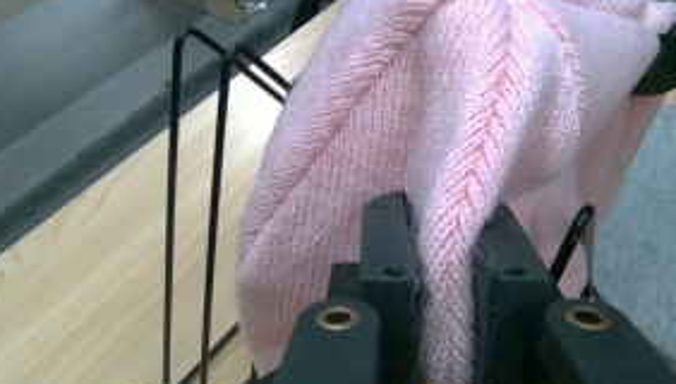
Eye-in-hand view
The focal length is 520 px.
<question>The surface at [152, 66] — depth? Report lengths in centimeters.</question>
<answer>~155.2 centimetres</answer>
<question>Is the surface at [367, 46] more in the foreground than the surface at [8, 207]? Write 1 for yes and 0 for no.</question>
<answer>1</answer>
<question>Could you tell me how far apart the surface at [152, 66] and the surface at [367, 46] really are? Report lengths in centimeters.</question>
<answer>~157.3 centimetres</answer>
